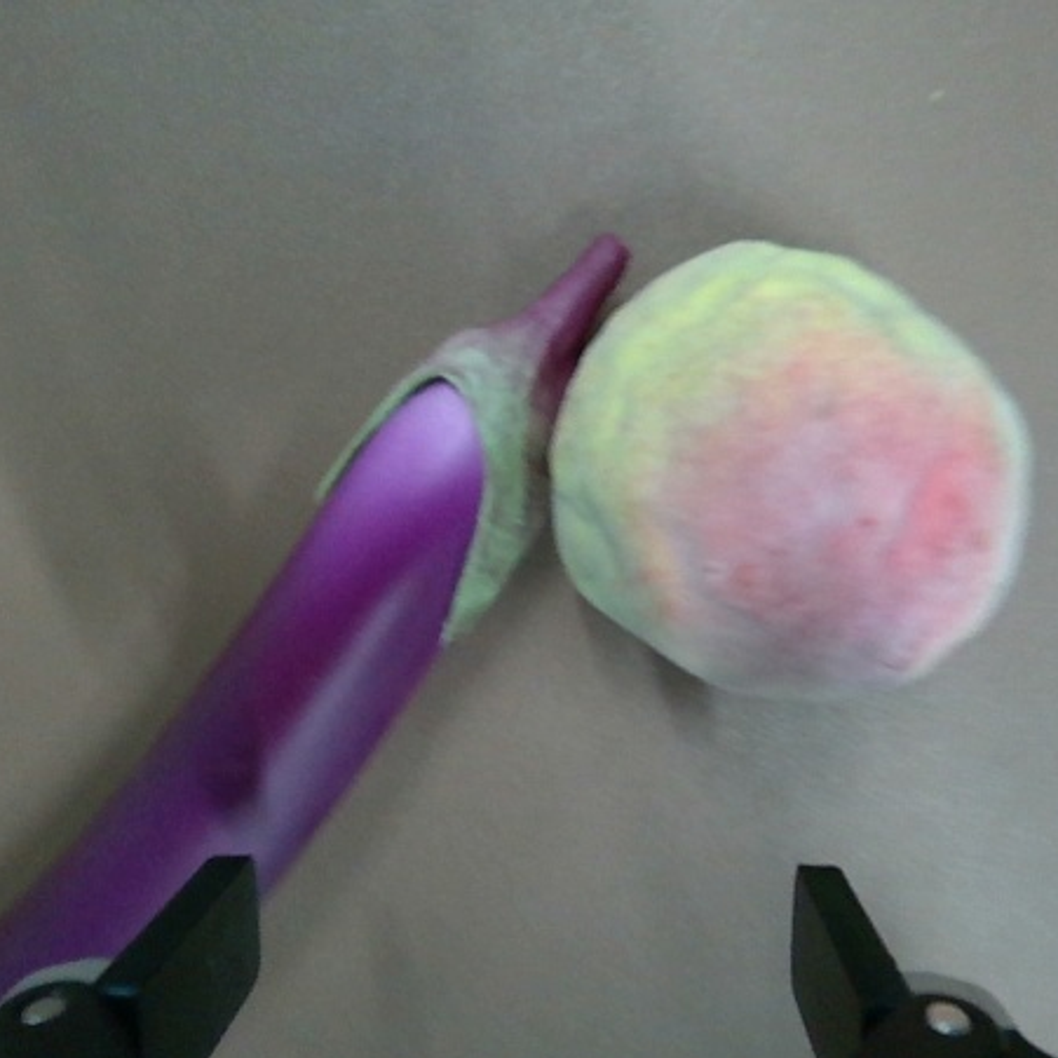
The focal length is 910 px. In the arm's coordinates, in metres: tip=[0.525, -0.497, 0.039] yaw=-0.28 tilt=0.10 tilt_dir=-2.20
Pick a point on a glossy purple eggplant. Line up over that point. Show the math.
Glossy purple eggplant: pixel (296, 707)
Spot straight below the gripper: (546, 810)
Offset right in the image ≈ -0.042 m
Offset up in the image ≈ 0.038 m
Image right, in the arm's axes = (cos(yaw), sin(yaw)) = (cos(-0.28), sin(-0.28)) = (0.961, -0.276)
Image up, in the arm's axes = (-sin(yaw), cos(yaw)) = (0.276, 0.961)
Move = offset right × image right + offset up × image up = -0.042 × (0.961, -0.276) + 0.038 × (0.276, 0.961) = (-0.030, 0.048) m
Target = tip + move = (0.525, -0.497) + (-0.030, 0.048) = (0.495, -0.449) m
Length of the move = √((-0.030)² + 0.048²) = 0.057 m
Lined up to begin with (within 0.02 m)? 0.057 ≥ 0.02, so no
